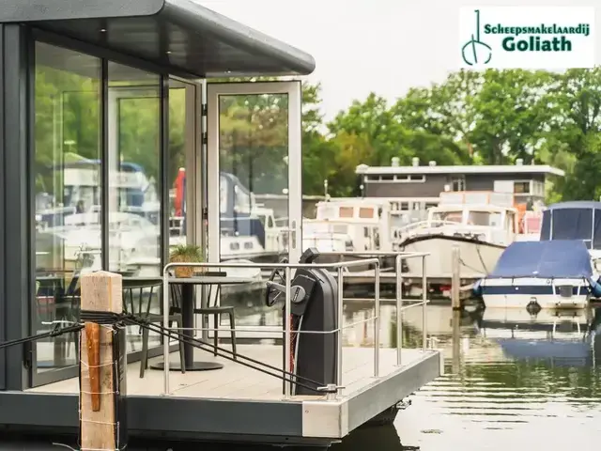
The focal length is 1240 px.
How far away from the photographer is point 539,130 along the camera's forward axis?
226 feet

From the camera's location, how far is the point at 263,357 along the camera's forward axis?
11141 mm

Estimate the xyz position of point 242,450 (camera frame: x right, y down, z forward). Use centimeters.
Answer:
(-41, 160, 880)

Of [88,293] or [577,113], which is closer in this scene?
[88,293]

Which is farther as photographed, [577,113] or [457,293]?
[577,113]

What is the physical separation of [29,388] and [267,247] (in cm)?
412

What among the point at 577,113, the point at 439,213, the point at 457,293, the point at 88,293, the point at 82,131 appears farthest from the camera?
the point at 577,113

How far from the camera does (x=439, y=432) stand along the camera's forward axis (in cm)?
1208

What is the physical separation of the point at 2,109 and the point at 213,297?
13.5 ft

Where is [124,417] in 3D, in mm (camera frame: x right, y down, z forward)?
(-1146, 1250, 8047)

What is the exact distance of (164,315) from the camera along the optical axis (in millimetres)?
8312

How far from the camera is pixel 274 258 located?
12367 millimetres

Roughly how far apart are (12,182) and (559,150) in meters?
61.4

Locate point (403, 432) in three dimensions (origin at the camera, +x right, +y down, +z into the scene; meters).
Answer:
(1.00, 2.02, 12.06)

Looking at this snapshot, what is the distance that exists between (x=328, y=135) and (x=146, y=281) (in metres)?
63.2

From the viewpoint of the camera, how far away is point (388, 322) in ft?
80.0

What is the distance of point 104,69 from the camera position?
10.1 m

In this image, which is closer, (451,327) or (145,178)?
(145,178)

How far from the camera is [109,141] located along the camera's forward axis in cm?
1024

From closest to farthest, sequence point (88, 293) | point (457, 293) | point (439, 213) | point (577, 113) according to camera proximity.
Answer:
point (88, 293) → point (457, 293) → point (439, 213) → point (577, 113)

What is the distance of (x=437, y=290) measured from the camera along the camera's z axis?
3466 centimetres

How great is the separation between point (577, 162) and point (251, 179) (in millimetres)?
57545

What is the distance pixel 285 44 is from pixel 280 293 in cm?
318
